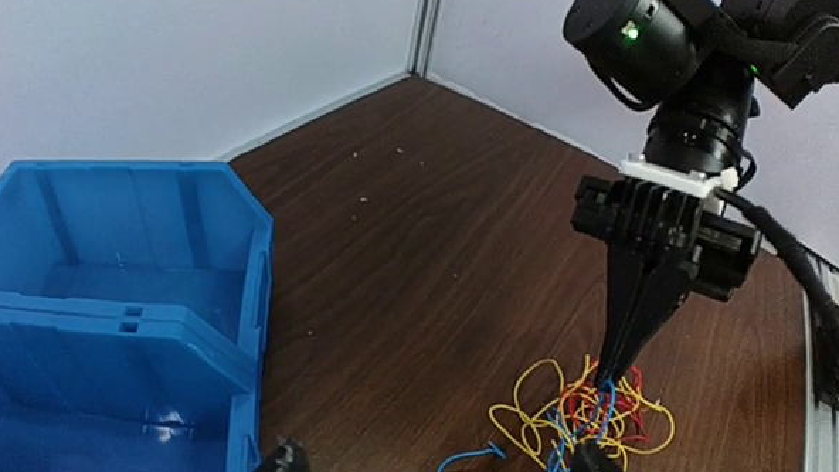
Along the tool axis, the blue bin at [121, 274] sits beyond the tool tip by 249 millimeters.
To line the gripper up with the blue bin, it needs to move 287 millimeters to the left.
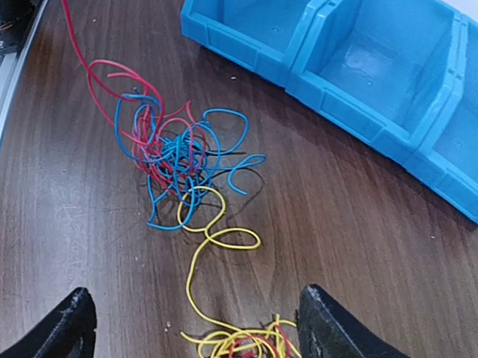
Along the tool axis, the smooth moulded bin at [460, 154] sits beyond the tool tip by 211 millimeters.
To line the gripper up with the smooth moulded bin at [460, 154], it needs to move 341 millimeters to the right.
